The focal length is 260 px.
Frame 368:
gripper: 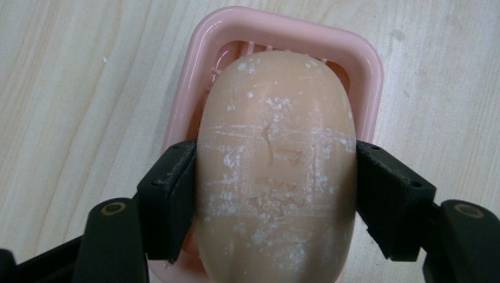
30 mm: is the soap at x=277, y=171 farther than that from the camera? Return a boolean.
true
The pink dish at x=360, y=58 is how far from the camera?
approximately 112 mm
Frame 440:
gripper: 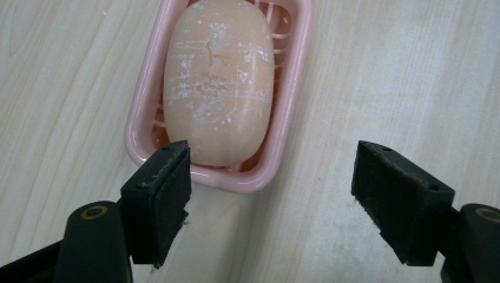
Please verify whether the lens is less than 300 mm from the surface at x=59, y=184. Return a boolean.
true
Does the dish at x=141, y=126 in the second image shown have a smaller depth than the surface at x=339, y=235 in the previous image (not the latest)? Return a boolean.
false
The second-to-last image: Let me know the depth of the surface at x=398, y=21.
approximately 143 mm
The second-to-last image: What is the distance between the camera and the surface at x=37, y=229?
approximately 138 mm
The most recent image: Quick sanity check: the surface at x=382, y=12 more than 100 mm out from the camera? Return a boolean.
true
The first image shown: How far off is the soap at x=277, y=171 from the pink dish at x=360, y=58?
approximately 71 mm
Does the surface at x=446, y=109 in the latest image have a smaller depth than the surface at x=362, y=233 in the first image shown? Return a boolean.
false
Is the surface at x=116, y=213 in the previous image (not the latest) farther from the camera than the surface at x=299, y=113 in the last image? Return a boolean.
false
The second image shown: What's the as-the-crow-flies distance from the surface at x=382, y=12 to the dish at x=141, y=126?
approximately 172 mm
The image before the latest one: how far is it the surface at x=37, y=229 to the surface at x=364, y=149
approximately 169 mm
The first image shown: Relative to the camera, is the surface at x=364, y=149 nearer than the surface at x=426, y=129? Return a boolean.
true
